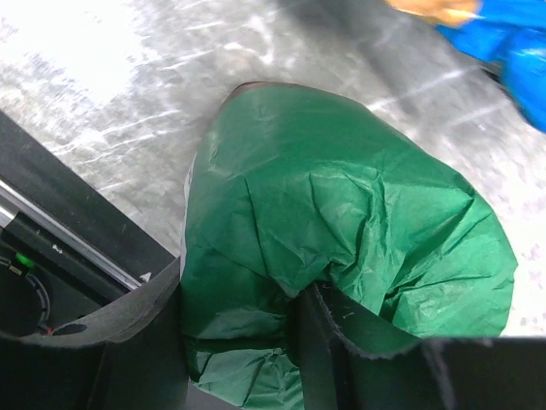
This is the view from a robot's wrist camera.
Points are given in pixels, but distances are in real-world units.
Tell me how far it is between point (x=14, y=267) and point (x=82, y=86). Tell me briefly.
About 10.4 cm.
For this image, determine the depth of point (x=367, y=213). Tell me briefly.
Somewhere near 10.0 cm.
Would you say point (x=154, y=371) is behind point (x=14, y=267), depth-wise, from the camera's view?
no
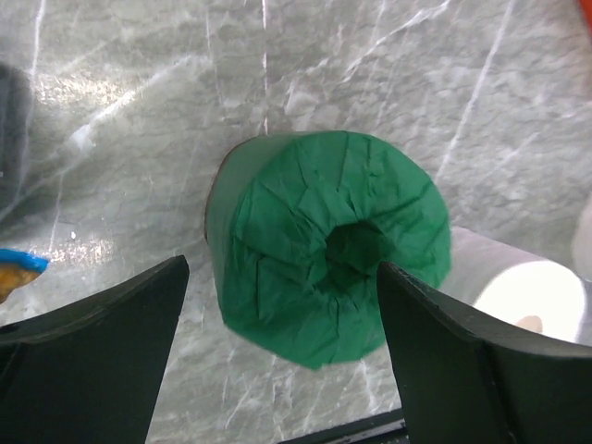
Tell me how far it is between point (x=503, y=77) and point (x=360, y=348). Tell me briefly.
About 26.5 cm.
For this image, determine the depth of point (x=360, y=348). Tell me briefly.
Somewhere near 17.8 cm.
Would you say point (x=503, y=77) is behind point (x=66, y=421), depth-wise, from the camera's view?
yes
